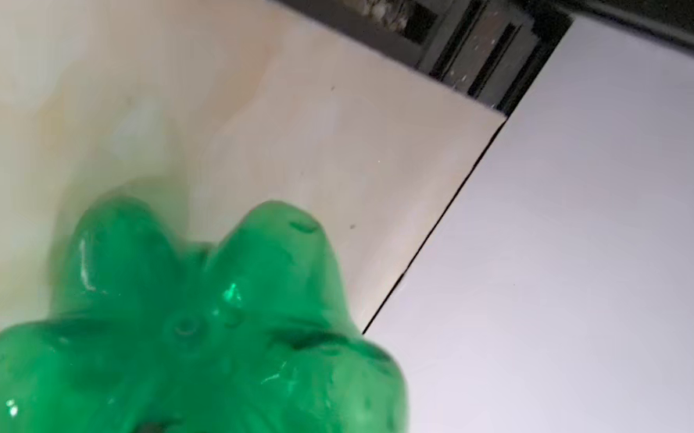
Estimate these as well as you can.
Need the closer of the point at <622, 353> and the point at <37, 247> to the camera.
The nearer one is the point at <37, 247>.

What's the camera's distance to the point at <571, 73>?
That's 22.2 cm.

Camera-to-point at <612, 267> range?
Estimated at 21.7 cm.

How long would a straight line from the point at <622, 353> to the point at <470, 392> be?
approx 5.4 cm

What's the z-distance of the point at <270, 104> from the camera?
10.6 cm, roughly.

